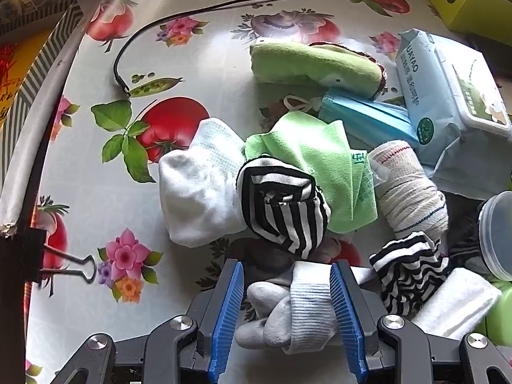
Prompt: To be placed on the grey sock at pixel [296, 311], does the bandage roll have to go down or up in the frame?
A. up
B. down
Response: B.

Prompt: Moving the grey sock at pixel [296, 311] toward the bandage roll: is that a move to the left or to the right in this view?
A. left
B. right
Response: B.

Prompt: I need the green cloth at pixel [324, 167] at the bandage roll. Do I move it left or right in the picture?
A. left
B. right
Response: B.

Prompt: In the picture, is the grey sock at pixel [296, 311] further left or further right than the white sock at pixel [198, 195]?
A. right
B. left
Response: A.

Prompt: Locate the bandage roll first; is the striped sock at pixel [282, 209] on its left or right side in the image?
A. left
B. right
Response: A.

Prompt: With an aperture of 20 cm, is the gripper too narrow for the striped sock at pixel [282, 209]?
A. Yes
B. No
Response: B.

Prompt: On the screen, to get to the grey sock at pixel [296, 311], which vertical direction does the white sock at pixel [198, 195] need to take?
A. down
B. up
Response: A.

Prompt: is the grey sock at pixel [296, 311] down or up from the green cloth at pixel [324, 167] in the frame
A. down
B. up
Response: A.

